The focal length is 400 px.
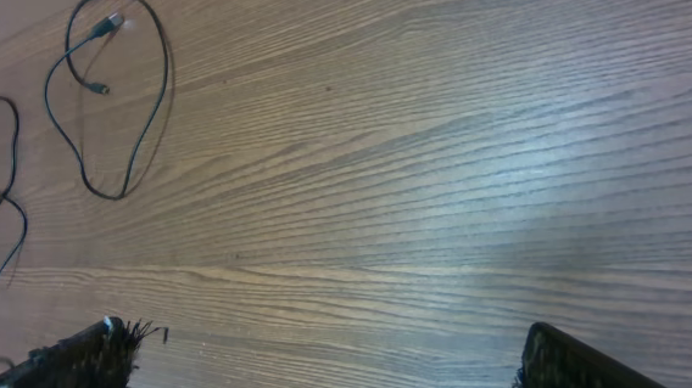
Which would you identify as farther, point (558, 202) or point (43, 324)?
point (43, 324)

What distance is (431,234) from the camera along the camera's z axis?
0.328 metres

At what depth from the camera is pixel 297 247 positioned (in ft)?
1.253

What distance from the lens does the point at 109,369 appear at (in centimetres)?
7.9

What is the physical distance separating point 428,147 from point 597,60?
0.133 m

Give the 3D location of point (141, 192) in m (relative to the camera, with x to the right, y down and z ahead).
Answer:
(-0.253, -0.001, 0.481)

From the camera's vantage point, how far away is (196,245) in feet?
1.438

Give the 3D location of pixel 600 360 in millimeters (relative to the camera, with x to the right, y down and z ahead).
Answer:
(46, 31, 73)

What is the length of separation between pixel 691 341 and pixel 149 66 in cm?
57.8

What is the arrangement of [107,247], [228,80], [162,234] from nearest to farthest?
[228,80] → [162,234] → [107,247]

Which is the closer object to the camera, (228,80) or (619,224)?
(619,224)

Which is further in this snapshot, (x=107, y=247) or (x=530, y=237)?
(x=107, y=247)

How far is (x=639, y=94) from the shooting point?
273mm

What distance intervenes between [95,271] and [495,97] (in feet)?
1.720

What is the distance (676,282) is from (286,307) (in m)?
0.304

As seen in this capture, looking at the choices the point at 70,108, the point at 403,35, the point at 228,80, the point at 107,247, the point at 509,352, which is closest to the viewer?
the point at 509,352

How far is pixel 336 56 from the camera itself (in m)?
0.373

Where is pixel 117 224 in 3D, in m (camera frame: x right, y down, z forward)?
(-0.294, 0.039, 0.497)

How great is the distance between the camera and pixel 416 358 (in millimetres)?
329

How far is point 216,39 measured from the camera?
1.441ft

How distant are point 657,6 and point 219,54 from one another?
38.8cm

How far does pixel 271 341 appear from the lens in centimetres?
39.1

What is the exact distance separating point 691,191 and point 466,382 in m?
0.205
